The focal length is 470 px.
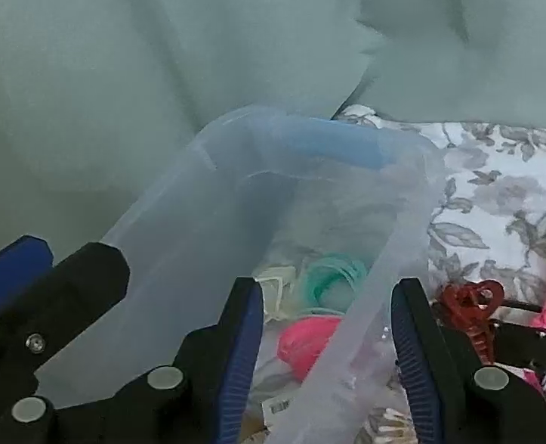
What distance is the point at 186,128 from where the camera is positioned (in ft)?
1.50

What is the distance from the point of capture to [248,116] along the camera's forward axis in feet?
1.23

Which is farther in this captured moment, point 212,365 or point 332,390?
point 332,390

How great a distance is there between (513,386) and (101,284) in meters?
0.10

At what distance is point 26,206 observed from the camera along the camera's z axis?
342 mm

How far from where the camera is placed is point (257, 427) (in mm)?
305

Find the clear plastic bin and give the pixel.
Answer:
(193, 210)

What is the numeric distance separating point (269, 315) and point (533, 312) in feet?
0.79

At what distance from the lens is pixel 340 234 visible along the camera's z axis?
47.5 centimetres

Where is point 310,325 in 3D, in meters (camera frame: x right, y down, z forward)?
(0.028, 0.081, 0.354)

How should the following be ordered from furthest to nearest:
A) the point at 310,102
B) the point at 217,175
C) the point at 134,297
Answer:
the point at 310,102 → the point at 217,175 → the point at 134,297

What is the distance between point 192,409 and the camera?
0.261 ft

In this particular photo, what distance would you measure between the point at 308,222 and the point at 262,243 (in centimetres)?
5.6

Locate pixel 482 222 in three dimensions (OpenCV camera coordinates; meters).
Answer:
(0.203, 0.004, 0.420)

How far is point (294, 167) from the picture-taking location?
389 millimetres

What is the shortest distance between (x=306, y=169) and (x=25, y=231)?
241mm

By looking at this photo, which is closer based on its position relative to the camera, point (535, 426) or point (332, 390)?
point (535, 426)

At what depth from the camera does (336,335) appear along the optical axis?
225 mm

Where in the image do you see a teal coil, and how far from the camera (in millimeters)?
(333, 271), 429 millimeters
